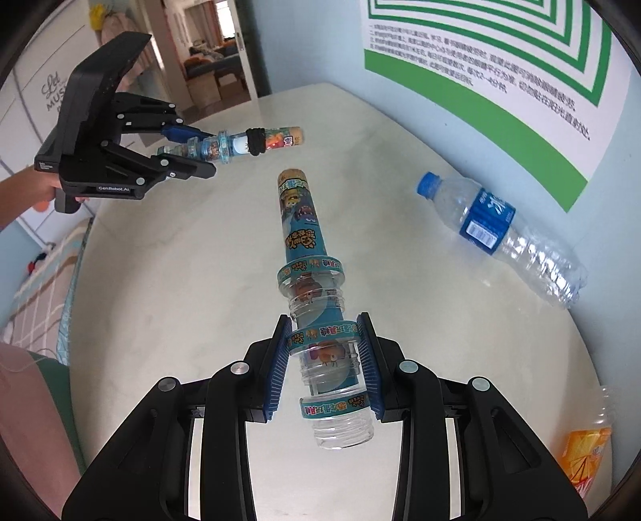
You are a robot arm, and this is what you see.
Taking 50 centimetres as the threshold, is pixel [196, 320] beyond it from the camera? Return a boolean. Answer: False
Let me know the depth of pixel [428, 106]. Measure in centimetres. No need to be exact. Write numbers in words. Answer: Twenty-nine centimetres.
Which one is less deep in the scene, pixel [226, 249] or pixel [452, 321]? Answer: Pixel [452, 321].
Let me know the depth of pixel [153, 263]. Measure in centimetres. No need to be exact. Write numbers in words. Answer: Twenty-seven centimetres.
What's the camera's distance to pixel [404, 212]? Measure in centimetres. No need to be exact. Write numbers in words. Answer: Twenty-seven centimetres.
